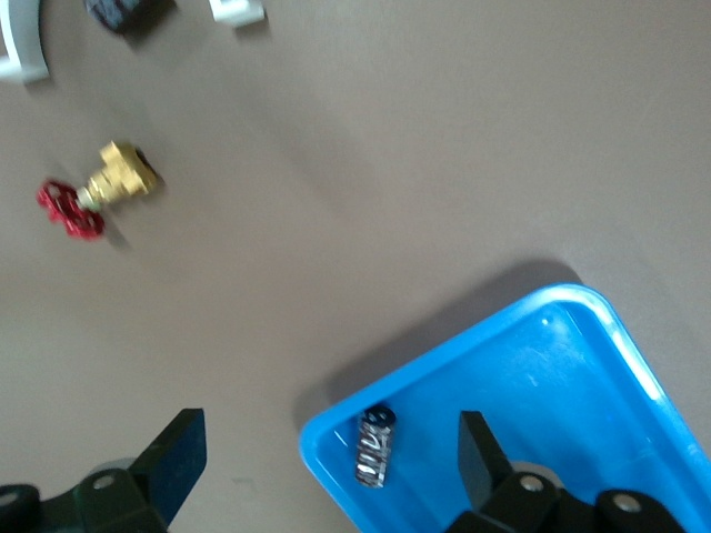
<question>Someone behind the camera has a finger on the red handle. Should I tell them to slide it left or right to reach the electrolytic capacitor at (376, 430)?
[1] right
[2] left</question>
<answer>1</answer>
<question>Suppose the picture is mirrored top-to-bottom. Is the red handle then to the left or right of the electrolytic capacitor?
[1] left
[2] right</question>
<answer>1</answer>
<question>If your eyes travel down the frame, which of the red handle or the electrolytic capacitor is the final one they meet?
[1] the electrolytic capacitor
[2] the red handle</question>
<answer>1</answer>
